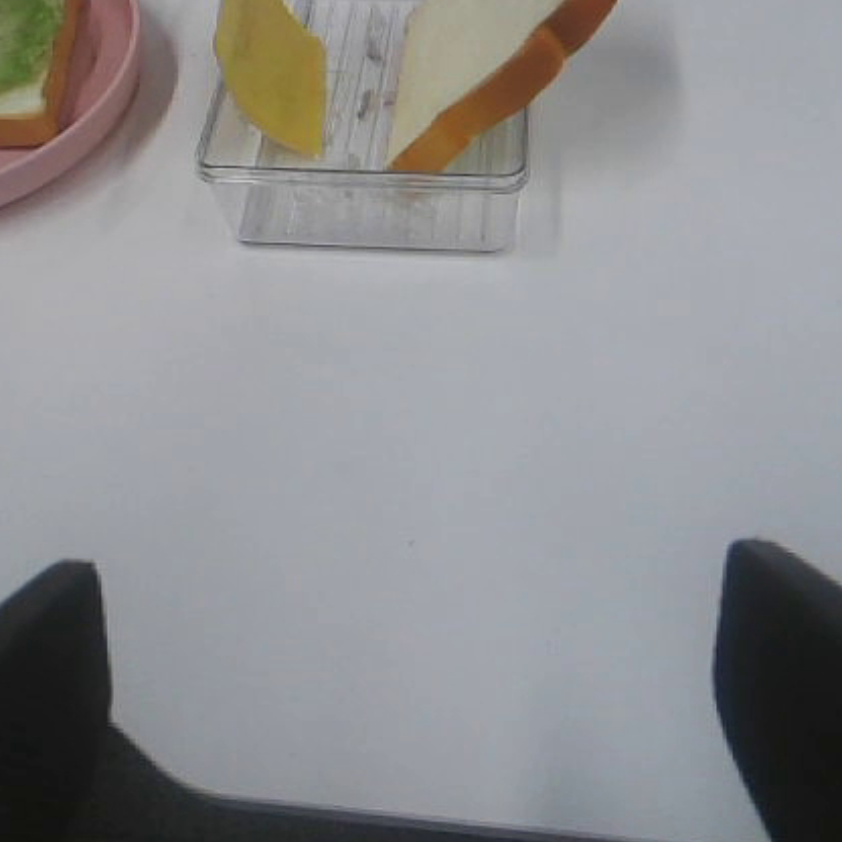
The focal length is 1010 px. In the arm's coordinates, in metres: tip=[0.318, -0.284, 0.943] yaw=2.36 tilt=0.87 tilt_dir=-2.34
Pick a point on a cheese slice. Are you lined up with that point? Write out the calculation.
Cheese slice: pixel (270, 57)
Spot straight below the gripper: (395, 807)
Offset right in the picture ≈ -0.053 m
Offset up in the picture ≈ 0.311 m
Picture right, in the arm's axes = (cos(yaw), sin(yaw)) = (cos(2.36), sin(2.36)) = (-0.710, 0.704)
Picture up, in the arm's axes = (-sin(yaw), cos(yaw)) = (-0.704, -0.710)
Move = offset right · picture right + offset up · picture up = -0.053 · (-0.710, 0.704) + 0.311 · (-0.704, -0.710) = (-0.181, -0.258) m
Goal = tip + move = (0.318, -0.284) + (-0.181, -0.258) = (0.137, -0.542) m
Distance to move = √((-0.181)² + (-0.258)²) = 0.315 m
Lined up (within 0.02 m)? 0.315 ≥ 0.02, so no
